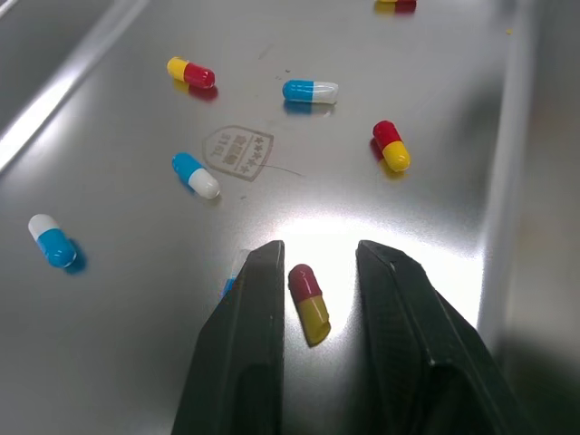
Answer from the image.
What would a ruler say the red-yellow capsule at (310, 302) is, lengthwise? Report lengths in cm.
2.1 cm
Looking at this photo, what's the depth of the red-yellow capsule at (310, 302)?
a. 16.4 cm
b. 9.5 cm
b. 9.5 cm
